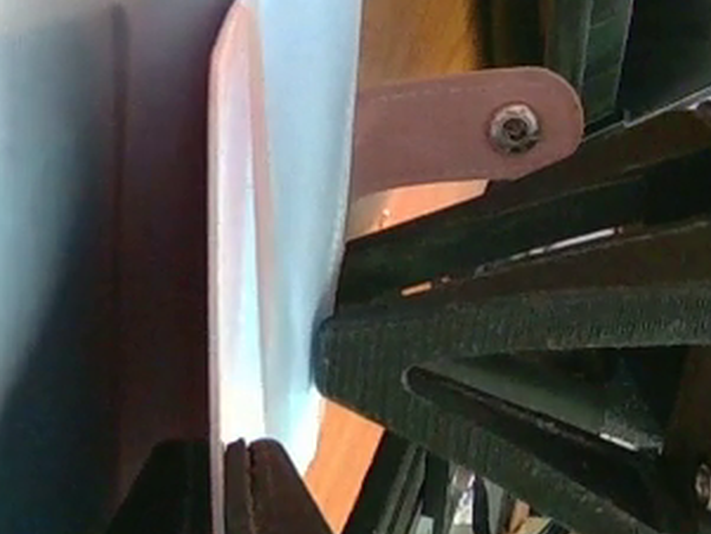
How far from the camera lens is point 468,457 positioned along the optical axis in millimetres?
162

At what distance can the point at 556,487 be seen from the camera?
6.36 inches

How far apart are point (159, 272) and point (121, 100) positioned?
22 millimetres

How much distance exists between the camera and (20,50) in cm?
7.1

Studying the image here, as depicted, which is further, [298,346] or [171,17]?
[298,346]

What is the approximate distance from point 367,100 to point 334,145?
0.019m

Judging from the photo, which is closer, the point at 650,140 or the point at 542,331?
the point at 542,331

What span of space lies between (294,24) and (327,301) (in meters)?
0.051

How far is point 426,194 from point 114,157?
185 millimetres

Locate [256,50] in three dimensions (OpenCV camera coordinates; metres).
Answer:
(-0.012, -0.026, 0.107)

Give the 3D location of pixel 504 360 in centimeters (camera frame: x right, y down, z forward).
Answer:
(2.6, 1.6, 17.5)

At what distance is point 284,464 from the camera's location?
0.088 m

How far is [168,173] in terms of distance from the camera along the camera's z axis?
0.099 m

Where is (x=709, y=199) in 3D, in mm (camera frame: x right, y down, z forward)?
(62, -13, 176)

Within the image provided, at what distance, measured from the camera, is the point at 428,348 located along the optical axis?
6.02 inches

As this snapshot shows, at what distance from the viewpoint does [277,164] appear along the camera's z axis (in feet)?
0.396

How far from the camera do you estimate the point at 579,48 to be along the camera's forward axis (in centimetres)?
26.8

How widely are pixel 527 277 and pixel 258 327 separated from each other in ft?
0.155

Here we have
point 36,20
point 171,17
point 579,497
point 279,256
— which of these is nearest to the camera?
point 36,20

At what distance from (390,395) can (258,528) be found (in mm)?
84

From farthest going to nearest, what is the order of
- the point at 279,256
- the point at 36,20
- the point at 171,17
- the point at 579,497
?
the point at 579,497
the point at 279,256
the point at 171,17
the point at 36,20

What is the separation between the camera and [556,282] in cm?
14.6

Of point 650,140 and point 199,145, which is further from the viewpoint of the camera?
point 650,140
